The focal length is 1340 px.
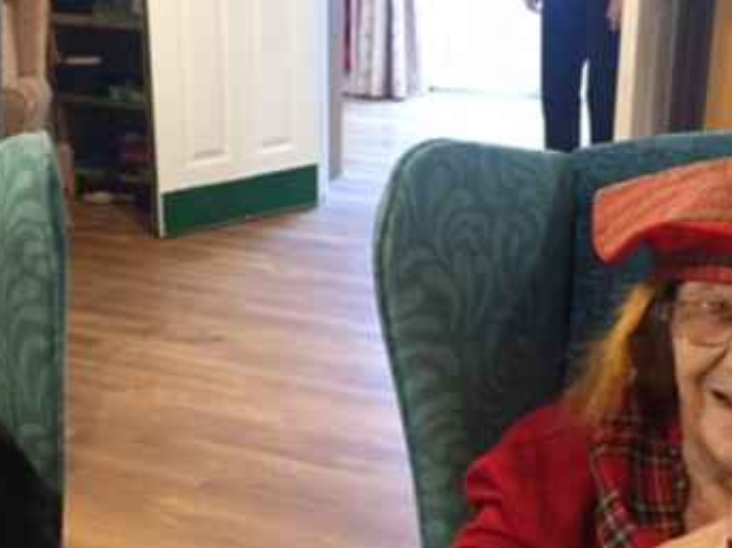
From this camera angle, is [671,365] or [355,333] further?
[355,333]

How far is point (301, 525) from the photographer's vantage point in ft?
8.39

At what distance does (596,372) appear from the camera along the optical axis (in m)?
1.18

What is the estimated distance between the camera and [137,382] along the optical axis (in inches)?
129

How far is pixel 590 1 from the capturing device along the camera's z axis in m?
4.30

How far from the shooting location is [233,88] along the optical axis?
462cm

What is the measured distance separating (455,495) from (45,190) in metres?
0.46

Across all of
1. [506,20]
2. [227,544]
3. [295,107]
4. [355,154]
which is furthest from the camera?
[506,20]

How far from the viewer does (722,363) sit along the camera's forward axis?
108 centimetres

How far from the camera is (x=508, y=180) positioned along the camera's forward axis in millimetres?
1268

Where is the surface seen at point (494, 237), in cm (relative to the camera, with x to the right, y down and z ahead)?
(12, -3, 125)

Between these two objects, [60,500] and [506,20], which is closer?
[60,500]

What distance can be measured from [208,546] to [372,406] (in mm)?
754

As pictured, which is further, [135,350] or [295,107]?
[295,107]

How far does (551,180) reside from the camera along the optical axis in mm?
1288

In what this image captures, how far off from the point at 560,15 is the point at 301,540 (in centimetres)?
240

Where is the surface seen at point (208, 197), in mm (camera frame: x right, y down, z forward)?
(-544, -263, 4644)

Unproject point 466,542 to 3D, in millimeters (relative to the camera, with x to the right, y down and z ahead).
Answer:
(84, 225, 1112)

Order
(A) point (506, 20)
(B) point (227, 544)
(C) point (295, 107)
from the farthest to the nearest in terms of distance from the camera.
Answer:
(A) point (506, 20) > (C) point (295, 107) > (B) point (227, 544)

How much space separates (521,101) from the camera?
6.97 metres

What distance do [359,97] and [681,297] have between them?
6.01 meters

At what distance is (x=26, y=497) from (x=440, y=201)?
45 cm

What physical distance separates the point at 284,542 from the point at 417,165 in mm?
1397
